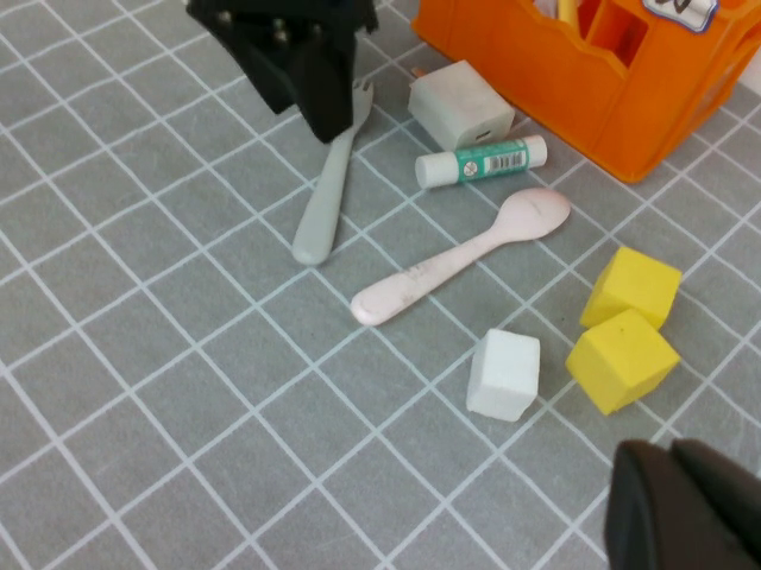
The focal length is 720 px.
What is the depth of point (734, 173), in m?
0.496
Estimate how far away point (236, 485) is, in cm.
34.9
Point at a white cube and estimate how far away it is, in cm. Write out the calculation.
Location: (503, 386)
Edges: (498, 418), (512, 332)
Span in pixels = √((512 - 498)² + (418 - 332)²) = 87 px
Physical span ≈ 4.6 cm
Depth = focal length · physical span / span in pixels = 720 · 4.6 / 87 = 38.1 cm
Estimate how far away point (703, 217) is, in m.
0.471
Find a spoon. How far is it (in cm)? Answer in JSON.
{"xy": [532, 213], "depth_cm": 44.1}
